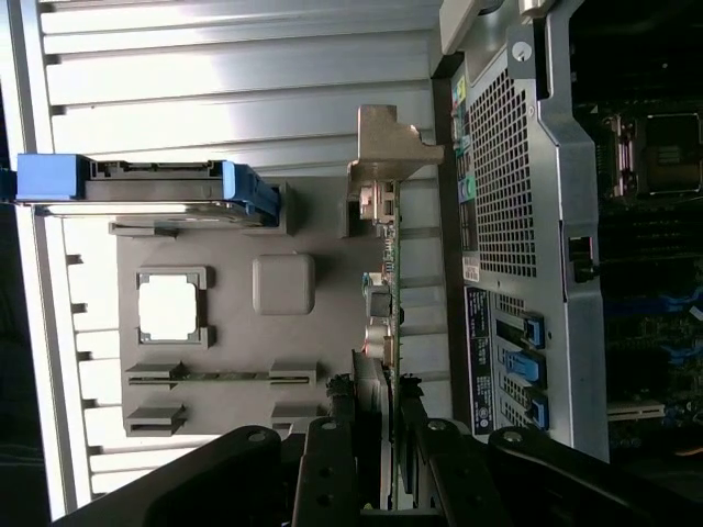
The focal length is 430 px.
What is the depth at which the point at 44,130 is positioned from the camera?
0.344 m

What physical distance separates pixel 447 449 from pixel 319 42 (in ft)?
1.097

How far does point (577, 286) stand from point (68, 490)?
1.374 ft

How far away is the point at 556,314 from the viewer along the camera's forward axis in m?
0.195

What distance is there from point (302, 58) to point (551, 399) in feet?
0.985

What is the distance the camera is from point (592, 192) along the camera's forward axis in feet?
0.601

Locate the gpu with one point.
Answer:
(386, 276)

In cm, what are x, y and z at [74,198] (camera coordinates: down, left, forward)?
(-3.1, 12.3, 19.1)

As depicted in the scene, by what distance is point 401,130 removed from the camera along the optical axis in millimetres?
128

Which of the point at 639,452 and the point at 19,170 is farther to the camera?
the point at 639,452

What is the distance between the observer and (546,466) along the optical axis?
91mm

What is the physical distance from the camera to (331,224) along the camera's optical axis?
346 mm

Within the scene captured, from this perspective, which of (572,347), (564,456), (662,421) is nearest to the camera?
(564,456)

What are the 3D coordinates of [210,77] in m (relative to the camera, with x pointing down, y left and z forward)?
(-0.153, 0.112, 0.344)

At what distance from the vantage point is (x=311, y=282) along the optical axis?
20.9cm

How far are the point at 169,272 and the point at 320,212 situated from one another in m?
0.125

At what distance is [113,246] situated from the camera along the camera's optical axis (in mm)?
348

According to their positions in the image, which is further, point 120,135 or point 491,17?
point 120,135
